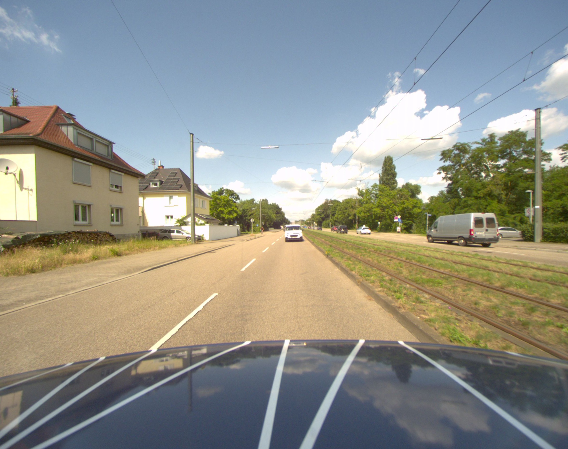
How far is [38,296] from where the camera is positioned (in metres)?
6.00

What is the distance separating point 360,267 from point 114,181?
2194cm

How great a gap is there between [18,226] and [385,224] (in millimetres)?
55790

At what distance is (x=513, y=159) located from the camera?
3557 cm

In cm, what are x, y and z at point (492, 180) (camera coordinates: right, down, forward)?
(3369, -701, 3521)

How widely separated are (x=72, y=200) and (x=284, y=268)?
16935 mm

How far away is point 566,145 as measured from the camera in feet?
117

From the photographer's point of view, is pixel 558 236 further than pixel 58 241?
Yes

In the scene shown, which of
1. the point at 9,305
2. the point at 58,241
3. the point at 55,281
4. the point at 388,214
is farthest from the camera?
the point at 388,214

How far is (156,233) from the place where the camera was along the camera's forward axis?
1032 inches

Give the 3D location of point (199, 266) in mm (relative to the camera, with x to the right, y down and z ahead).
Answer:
(-3832, 1936, 10106)

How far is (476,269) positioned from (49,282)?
1388 centimetres

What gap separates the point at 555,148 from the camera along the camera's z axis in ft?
120

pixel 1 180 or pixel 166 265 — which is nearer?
pixel 166 265

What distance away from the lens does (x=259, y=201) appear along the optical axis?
74.9m

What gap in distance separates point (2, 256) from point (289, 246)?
14.9m

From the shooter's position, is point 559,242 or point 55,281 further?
point 559,242

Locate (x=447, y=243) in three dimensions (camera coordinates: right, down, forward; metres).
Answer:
(14.56, 1.71, 19.27)

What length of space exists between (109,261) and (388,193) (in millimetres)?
46964

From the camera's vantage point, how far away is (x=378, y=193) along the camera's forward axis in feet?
184

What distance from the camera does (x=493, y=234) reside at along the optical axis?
14440 mm

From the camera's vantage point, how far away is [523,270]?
6.65 metres

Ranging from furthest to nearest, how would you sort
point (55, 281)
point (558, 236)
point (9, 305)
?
point (558, 236)
point (55, 281)
point (9, 305)
